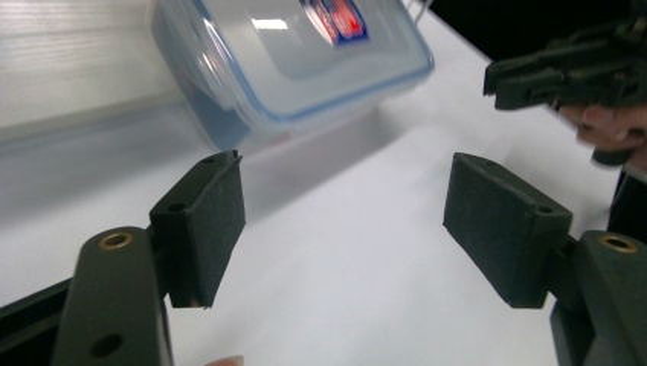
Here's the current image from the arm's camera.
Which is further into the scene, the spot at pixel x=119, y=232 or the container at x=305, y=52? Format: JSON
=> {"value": "container at x=305, y=52"}
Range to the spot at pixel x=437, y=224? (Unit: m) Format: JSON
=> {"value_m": 0.260}
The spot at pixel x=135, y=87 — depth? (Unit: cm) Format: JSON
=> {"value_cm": 20.2}
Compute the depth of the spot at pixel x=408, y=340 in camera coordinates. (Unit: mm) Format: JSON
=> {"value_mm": 189}
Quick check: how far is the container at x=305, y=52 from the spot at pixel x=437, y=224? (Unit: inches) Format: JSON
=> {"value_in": 6.4}
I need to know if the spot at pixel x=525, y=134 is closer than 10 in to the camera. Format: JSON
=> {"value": false}
